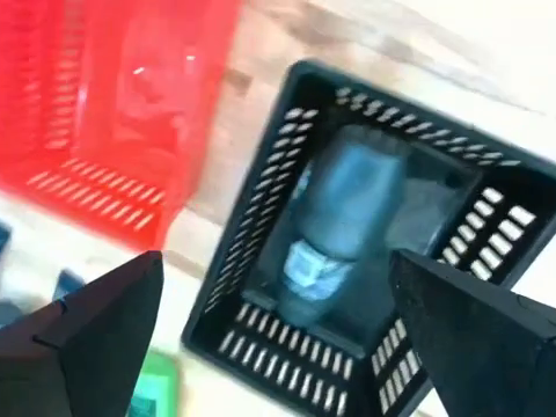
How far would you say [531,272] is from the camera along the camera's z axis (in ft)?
0.658

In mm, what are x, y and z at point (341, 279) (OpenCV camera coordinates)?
(31, 35, 190)

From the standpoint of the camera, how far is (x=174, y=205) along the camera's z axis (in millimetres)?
175

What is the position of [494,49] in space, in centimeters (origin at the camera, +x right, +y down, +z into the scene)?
(9.7, -7.2, 17.6)

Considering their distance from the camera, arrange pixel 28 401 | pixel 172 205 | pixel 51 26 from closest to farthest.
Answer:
pixel 28 401 < pixel 172 205 < pixel 51 26

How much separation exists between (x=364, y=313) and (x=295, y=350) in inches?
1.79

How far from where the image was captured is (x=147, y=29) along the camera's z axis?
0.675 ft

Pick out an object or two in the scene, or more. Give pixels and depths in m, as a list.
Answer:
- dark grey bottle [339,226]: 0.170 m

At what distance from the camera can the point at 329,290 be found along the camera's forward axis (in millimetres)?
194

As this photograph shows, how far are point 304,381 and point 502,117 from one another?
0.537ft

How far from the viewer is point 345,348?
9.05 inches

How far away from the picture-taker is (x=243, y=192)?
16.3 centimetres

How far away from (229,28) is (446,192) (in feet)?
0.458

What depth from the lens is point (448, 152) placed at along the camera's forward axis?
0.605ft

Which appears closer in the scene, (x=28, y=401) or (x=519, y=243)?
(x=28, y=401)

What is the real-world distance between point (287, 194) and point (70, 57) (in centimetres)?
15.0

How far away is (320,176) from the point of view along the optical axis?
0.561 feet

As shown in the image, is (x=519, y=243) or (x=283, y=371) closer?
(x=519, y=243)
